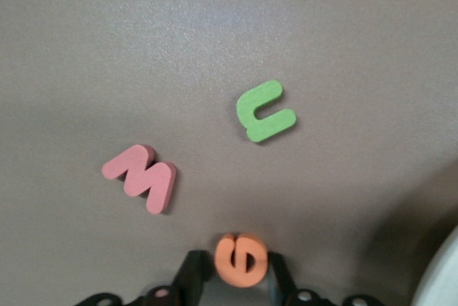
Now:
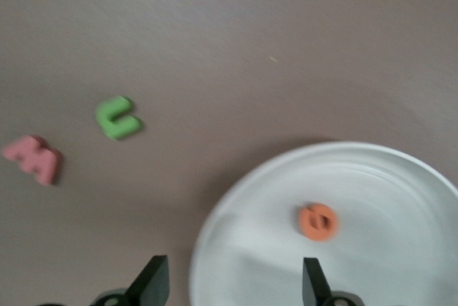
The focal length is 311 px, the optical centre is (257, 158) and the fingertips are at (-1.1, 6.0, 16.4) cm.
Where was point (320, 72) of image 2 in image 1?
out of view
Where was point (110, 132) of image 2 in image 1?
[253, 132]
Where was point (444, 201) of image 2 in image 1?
out of view
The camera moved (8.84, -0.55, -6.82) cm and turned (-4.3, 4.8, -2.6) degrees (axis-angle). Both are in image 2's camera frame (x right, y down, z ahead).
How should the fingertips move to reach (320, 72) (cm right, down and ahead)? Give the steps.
Same point in image 1: out of view, so can't triangulate
Depth by eye ≈ 20.9 cm
Right of the camera = (x - centre x) × depth / focal length = (320 - 257) × 20.9 / 311 = 4.2 cm
Down from the camera = (y - centre y) × depth / focal length = (72 - 158) × 20.9 / 311 = -5.8 cm
Offset = (right, down, depth) - fingertips = (4.2, -5.8, 20.9) - (-1.1, 6.0, 16.4) = (5.3, -11.8, 4.5) cm
Between the fingers? no
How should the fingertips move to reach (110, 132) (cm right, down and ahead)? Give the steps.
Same point in image 1: (253, 132)
Lens distortion: small
Without the rotation = (253, 132) rotated by (4.3, -4.8, 2.6) degrees = (228, 107)
Disparity in x = 228 - 110 = 118 px
Pixels from centre = 228 - 257 = -29 px
Depth = (focal length × move right - pixels from centre × move ahead) / disparity = (311 × 8.84 - (-29) × (-6.82)) / 118 = (2749.24 - 197.78) / 118 = 2551.46 / 118 = 21.6 cm
Right of the camera ≈ -10.4 cm
Down from the camera ≈ -1.8 cm
Offset = (right, down, depth) - fingertips = (-10.4, -1.8, 21.6) - (-1.1, 6.0, 16.4) = (-9.3, -7.8, 5.2) cm
Between the fingers? no
